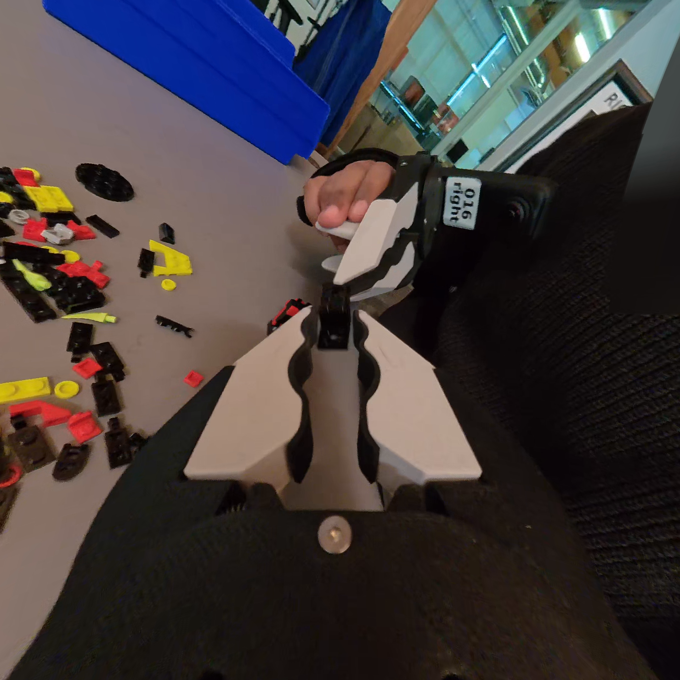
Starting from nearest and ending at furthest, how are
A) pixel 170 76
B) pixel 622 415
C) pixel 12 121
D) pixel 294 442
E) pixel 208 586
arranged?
pixel 208 586, pixel 294 442, pixel 622 415, pixel 12 121, pixel 170 76

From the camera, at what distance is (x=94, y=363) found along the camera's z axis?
0.14 metres

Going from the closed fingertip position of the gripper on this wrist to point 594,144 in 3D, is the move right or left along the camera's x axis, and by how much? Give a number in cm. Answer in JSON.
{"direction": "right", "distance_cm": 21.3}

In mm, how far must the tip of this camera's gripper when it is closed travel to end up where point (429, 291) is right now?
284

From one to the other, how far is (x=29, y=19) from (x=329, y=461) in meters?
0.45

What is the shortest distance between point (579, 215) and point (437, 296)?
0.18 meters

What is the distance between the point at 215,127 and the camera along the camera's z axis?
36.0cm

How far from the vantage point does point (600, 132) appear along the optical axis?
0.24m

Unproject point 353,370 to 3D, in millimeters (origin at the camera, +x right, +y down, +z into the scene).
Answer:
(13, 30, 278)

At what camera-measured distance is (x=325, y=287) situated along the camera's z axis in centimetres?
15.9

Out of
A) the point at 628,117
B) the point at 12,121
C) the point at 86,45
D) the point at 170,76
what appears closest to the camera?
the point at 12,121

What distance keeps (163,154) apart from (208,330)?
0.636 feet

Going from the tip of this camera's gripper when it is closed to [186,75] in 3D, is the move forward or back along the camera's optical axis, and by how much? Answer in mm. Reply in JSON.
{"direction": "forward", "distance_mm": 171}

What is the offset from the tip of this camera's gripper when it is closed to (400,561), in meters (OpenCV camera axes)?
(0.010, 0.051, -0.106)

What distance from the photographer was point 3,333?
126 mm

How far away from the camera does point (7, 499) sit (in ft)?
0.33

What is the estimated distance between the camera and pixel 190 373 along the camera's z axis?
0.546ft

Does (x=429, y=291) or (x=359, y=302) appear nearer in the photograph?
(x=359, y=302)

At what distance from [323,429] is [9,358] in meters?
0.17

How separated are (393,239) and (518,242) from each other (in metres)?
0.12

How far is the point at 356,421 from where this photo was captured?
0.792 ft

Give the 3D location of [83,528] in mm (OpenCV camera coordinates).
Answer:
(-99, 73, 110)

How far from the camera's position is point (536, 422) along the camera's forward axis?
194 millimetres

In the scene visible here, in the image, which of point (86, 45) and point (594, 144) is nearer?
point (594, 144)

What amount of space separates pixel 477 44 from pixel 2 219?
249.55 inches

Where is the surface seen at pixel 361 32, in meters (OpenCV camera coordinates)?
(0.109, -1.569, 1.455)

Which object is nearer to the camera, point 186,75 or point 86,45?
point 86,45
